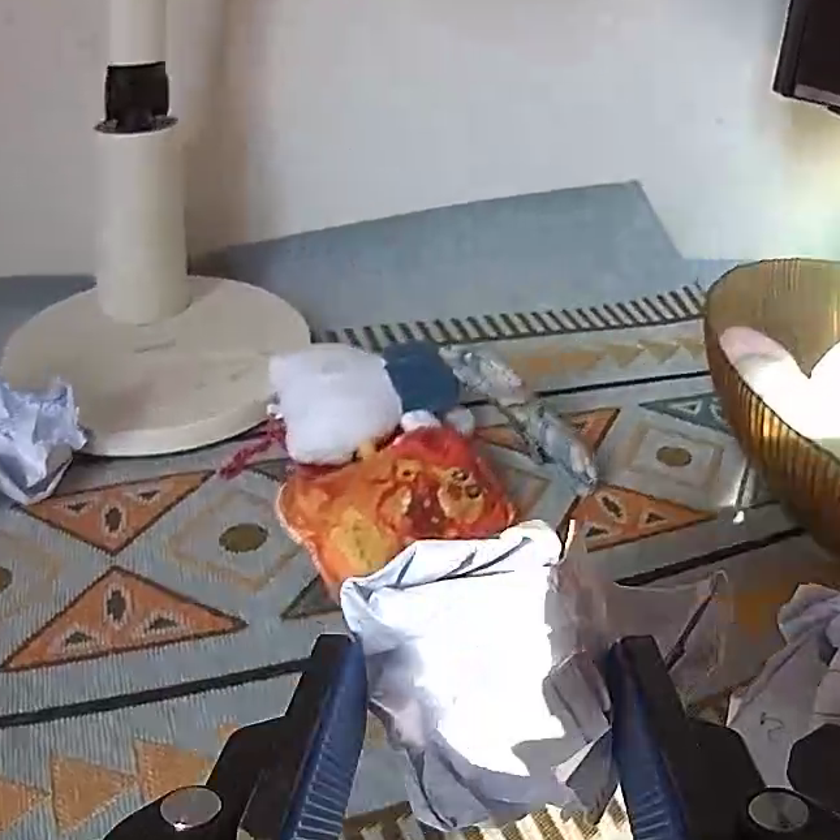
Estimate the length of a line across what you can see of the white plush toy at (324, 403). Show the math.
Physical size ≈ 4.9 cm
Edges: (277, 417), (394, 384)
Size in the image = √((394 − 277)² + (417 − 384)²) = 122 px
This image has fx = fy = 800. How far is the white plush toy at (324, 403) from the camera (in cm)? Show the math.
Distance = focal length × physical size ÷ size in the image = 800 × 4.9 ÷ 122 = 32.1 cm
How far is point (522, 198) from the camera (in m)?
0.512
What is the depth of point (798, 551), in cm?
32.0
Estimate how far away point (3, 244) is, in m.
0.388
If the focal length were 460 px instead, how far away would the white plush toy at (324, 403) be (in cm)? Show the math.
Distance = focal length × physical size ÷ size in the image = 460 × 4.9 ÷ 122 = 18.5 cm
